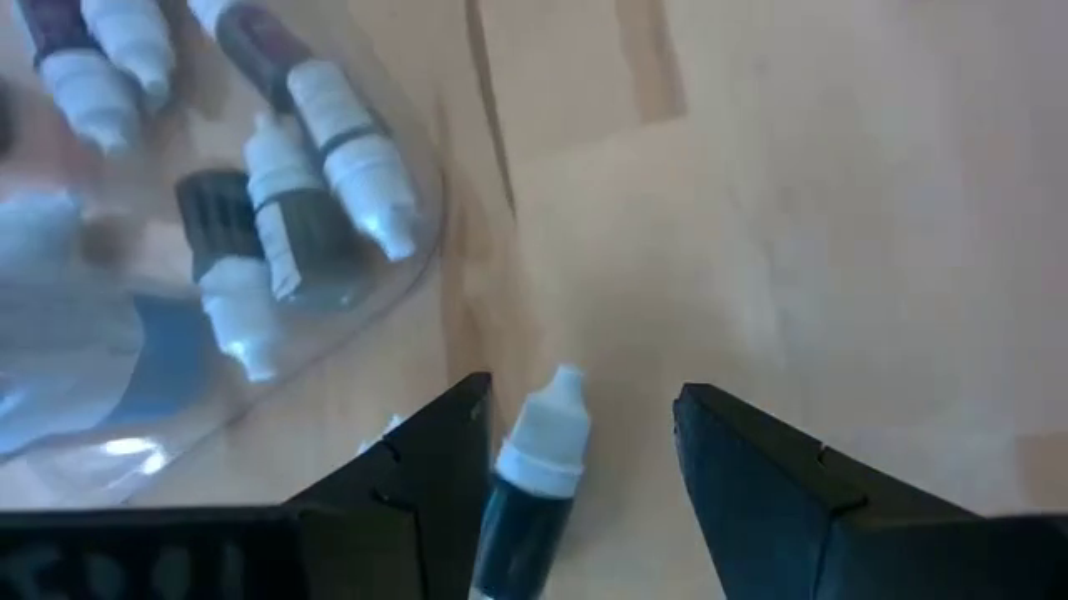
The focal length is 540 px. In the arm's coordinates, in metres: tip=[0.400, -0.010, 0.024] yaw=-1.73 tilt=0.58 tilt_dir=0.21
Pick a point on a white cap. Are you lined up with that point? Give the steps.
White cap: at (539, 459)
Spot straight below the gripper: (600, 402)
Error right in the image ≈ -0.011 m
Error up in the image ≈ -0.013 m
Image right, in the arm's axes = (cos(yaw), sin(yaw)) = (cos(-1.73), sin(-1.73)) = (-0.159, -0.987)
Image up, in the arm's axes = (-sin(yaw), cos(yaw)) = (0.987, -0.159)
Move = error right * image right + error up * image up = -0.011 * (-0.159, -0.987) + (-0.013) * (0.987, -0.159) = (-0.011, 0.013) m
New position = tip + move = (0.400, -0.010) + (-0.011, 0.013) = (0.389, 0.003) m
Distance to move = sqrt((-0.011)^2 + 0.013^2) = 0.017 m
Lined up (within 0.02 m)? 0.017 < 0.02, so yes
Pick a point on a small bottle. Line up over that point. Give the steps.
Small bottle: at (87, 85)
Spot straight below the gripper: (600, 402)
Error right in the image ≈ -0.132 m
Error up in the image ≈ 0.083 m
Image right, in the arm's axes = (cos(yaw), sin(yaw)) = (cos(-1.73), sin(-1.73)) = (-0.159, -0.987)
Image up, in the arm's axes = (-sin(yaw), cos(yaw)) = (0.987, -0.159)
Move = error right * image right + error up * image up = -0.132 * (-0.159, -0.987) + 0.083 * (0.987, -0.159) = (0.103, 0.117) m
New position = tip + move = (0.400, -0.010) + (0.103, 0.117) = (0.503, 0.107) m
Distance to move = sqrt(0.103^2 + 0.117^2) = 0.156 m
Already lined up (within 0.02 m)? 0.156 >= 0.02, so no
